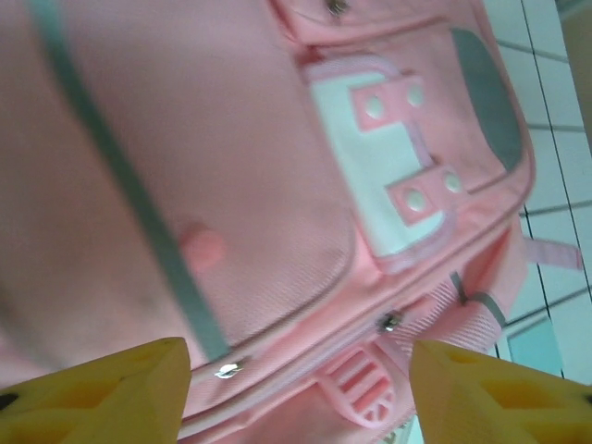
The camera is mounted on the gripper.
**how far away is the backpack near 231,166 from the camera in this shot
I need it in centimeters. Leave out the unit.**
15.9

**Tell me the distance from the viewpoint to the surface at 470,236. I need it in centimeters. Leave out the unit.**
24.4

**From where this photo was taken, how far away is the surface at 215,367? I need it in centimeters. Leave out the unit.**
14.7

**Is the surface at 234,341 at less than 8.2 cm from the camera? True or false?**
False.

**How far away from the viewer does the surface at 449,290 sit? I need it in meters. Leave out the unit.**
0.237

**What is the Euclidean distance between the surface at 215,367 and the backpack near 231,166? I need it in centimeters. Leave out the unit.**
8.4

